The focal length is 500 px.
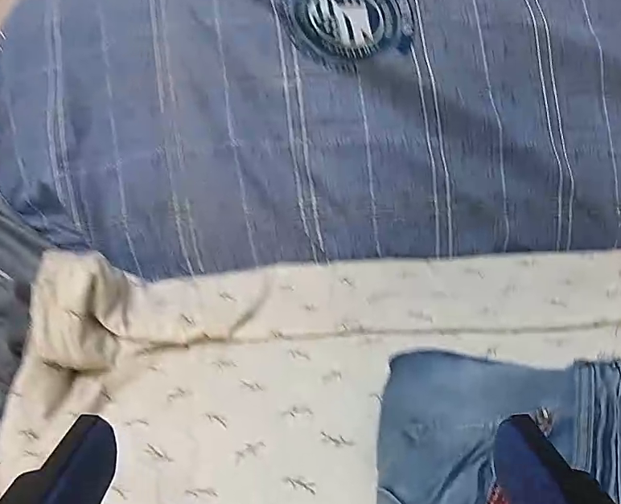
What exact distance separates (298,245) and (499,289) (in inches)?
9.12

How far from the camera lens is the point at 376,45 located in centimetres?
53.4

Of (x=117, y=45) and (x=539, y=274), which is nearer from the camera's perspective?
(x=539, y=274)

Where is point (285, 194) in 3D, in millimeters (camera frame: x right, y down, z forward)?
(-29, -65, 563)

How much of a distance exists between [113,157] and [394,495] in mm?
498

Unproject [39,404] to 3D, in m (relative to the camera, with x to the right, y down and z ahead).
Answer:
(-0.248, 0.136, 0.386)

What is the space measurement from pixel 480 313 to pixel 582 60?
348 mm

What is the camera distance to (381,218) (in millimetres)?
559

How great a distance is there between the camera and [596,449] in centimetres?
24.4

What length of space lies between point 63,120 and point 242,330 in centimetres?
36.0

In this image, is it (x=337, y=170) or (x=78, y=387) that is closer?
(x=78, y=387)

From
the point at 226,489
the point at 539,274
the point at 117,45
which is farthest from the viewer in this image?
the point at 117,45

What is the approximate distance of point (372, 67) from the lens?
538 millimetres

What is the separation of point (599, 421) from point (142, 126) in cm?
55.6

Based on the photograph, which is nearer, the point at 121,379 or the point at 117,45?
the point at 121,379

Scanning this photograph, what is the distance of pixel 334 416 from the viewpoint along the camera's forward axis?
380mm

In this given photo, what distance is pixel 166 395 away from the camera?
16.83 inches

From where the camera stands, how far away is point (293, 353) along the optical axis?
1.522ft

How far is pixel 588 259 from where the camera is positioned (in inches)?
20.16

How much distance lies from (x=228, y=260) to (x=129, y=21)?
0.338 m

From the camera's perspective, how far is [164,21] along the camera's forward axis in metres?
0.552

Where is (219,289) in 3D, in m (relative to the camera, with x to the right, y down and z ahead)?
(-0.104, 0.043, 0.553)

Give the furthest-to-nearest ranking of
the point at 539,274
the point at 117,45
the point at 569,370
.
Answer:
1. the point at 117,45
2. the point at 539,274
3. the point at 569,370
